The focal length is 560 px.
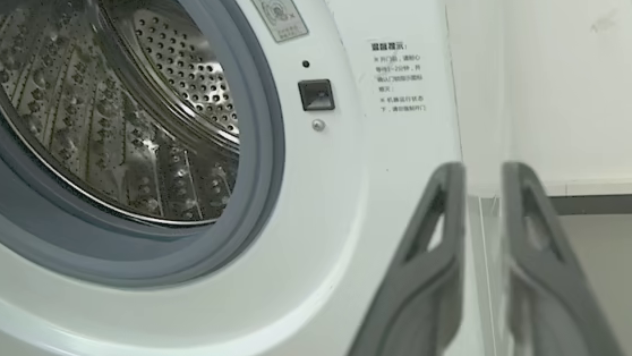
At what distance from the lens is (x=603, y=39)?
84.8 centimetres

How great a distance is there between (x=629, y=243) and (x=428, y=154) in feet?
2.376

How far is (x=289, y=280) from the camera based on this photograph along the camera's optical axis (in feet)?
1.644

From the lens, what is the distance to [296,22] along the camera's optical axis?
0.383 metres

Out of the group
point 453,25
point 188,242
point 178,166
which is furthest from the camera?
point 178,166

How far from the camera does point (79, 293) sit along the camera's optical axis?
595mm

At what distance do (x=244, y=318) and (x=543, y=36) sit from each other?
0.666 metres

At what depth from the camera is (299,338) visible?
500 millimetres

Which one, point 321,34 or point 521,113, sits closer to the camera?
point 321,34

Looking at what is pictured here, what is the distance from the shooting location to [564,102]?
92.3 cm

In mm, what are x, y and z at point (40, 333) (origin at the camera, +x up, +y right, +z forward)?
(-147, -254, 623)

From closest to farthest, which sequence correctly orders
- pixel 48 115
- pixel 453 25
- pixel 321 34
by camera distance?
pixel 453 25 → pixel 321 34 → pixel 48 115

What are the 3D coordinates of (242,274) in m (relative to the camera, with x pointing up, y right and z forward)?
(-0.082, -0.059, 0.518)

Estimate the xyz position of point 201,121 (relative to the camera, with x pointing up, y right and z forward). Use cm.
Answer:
(9.0, -17.3, 95.6)

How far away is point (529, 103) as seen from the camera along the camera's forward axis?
3.113ft

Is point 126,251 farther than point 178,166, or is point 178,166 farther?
point 178,166

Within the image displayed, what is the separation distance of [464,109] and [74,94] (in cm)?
63.9

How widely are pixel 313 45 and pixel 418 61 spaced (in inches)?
3.07

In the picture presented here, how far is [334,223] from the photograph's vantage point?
454mm

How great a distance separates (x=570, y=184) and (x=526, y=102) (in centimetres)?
18.6

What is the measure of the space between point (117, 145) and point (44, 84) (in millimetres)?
124

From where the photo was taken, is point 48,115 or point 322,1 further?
point 48,115

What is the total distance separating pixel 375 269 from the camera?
0.429 metres
